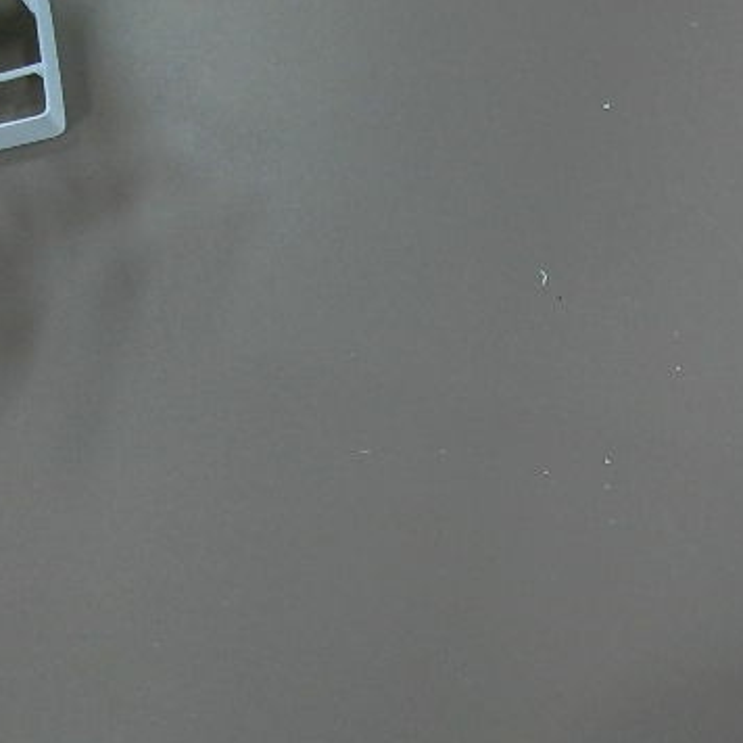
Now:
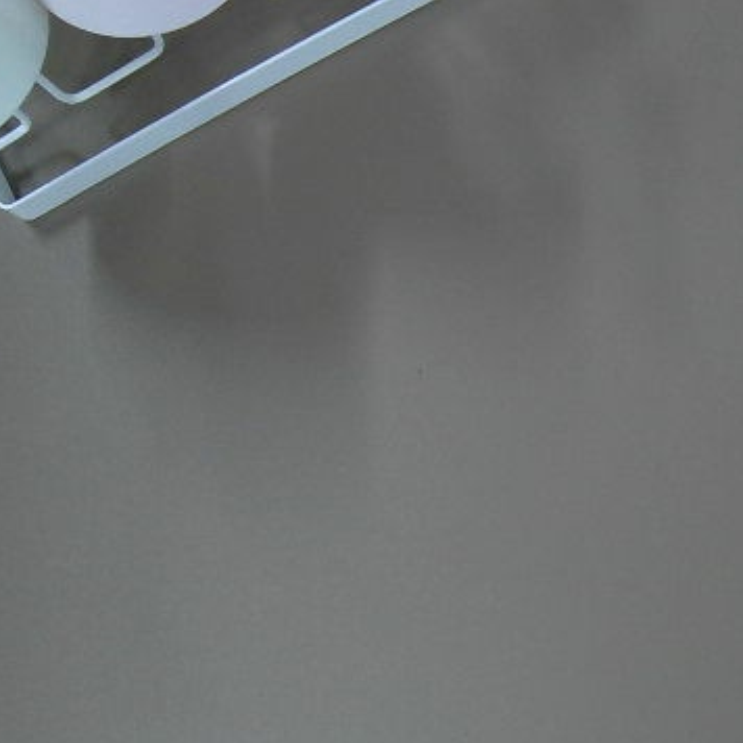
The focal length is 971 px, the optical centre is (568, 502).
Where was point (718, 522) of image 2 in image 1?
[59, 650]
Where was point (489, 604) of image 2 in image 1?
out of view
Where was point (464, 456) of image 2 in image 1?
out of view
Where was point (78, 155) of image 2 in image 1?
out of view
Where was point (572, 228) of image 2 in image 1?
[19, 364]
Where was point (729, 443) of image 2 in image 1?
[91, 579]
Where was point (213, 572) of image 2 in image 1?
out of view
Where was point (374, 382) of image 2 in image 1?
out of view
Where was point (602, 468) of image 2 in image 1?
out of view
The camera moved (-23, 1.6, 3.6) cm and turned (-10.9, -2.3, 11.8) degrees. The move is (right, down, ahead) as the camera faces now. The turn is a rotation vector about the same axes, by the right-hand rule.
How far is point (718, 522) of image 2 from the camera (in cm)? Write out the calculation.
Same point in image 1: (59, 650)
Lens distortion: small
With the camera's turn undone = (59, 650) rotated by (10.9, 2.3, -11.8) degrees = (138, 557)
Disparity in x = 138 − 718 = -580 px
Pixels from centre = 138 − 568 = -430 px
Depth = (focal length × move right − pixels from centre × move ahead) ÷ disparity = (971 × (-23) − (-430) × 3.6) ÷ (-580) = (-22333 − (-1548)) ÷ (-580) = -20785 ÷ (-580) = 35.8 cm
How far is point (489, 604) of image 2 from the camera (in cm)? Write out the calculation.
Same point in image 1: out of view, so can't triangulate
Estimated depth ≈ 36.3 cm
